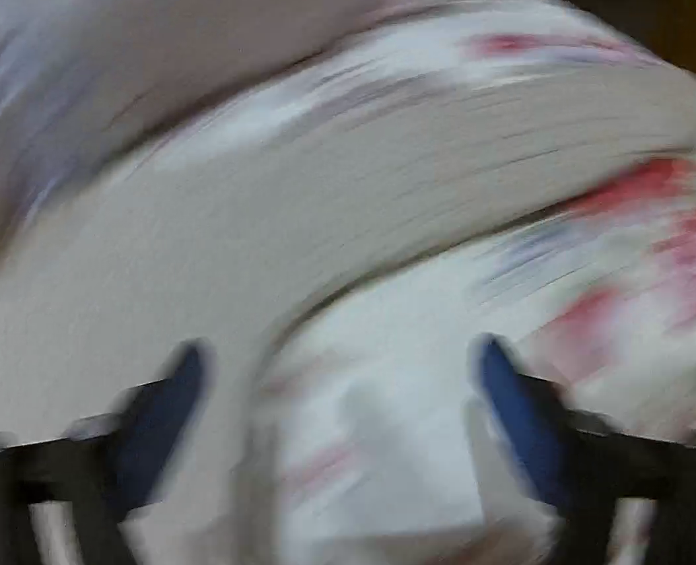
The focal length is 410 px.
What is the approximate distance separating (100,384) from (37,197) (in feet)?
0.884

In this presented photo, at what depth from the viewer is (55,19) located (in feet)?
0.723

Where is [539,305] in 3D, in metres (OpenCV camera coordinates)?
(0.090, 0.012, 0.175)

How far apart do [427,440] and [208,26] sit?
34.6cm

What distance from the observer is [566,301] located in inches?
6.75

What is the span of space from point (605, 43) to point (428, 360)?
0.325m

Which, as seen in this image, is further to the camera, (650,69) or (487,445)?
(650,69)

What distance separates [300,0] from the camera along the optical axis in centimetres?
30.1

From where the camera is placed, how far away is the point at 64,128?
0.969 feet

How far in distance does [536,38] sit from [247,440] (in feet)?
1.218

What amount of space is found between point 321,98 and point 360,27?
0.399 ft

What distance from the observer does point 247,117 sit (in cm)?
30.5

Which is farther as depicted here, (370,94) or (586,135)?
(370,94)

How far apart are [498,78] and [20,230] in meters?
0.485

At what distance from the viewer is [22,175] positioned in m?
0.313

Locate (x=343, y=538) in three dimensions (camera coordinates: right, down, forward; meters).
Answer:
(-0.002, 0.110, 0.147)

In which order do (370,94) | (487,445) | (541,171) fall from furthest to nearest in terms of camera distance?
1. (370,94)
2. (541,171)
3. (487,445)

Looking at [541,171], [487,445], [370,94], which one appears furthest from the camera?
[370,94]

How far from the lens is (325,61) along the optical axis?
1.060 feet

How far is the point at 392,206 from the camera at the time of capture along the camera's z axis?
22.2 cm

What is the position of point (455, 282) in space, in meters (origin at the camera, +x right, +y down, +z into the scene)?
(0.052, 0.000, 0.192)

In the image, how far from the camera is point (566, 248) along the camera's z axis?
18.3 centimetres

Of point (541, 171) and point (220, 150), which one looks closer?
point (541, 171)
